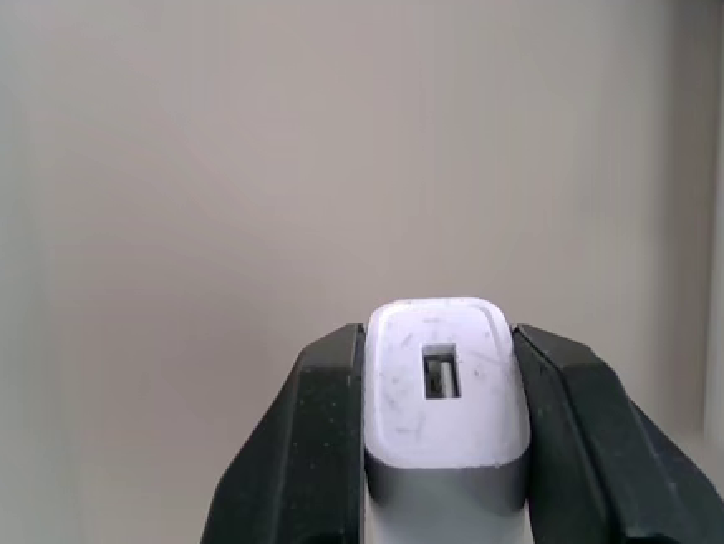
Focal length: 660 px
Operator: Determine whether the surface at (x=275, y=438) is positioned farther from the camera than the surface at (x=70, y=427).
Robot: no
Operator: Can you measure the surface at (x=275, y=438) to the small white rectangular plastic block near (x=443, y=448)?
Robot: 22 millimetres
Operator: What depth would a depth sensor at the camera report for the small white rectangular plastic block near (x=443, y=448)?
Robot: 80 millimetres
Operator: how far apart the surface at (x=492, y=359) and the surface at (x=511, y=503)
Robot: 20 millimetres
Operator: How far is it from the surface at (x=390, y=395) over to the surface at (x=70, y=427)?
Robot: 206 millimetres
Operator: What's the range from the camera to the surface at (x=390, y=395)?
Robot: 86 millimetres
Operator: If I'm looking through this camera, how far away is the surface at (x=597, y=453)?
Robot: 64 millimetres
Operator: Any idea how far the surface at (x=471, y=377) is from the surface at (x=597, y=453)?
Robot: 26 millimetres
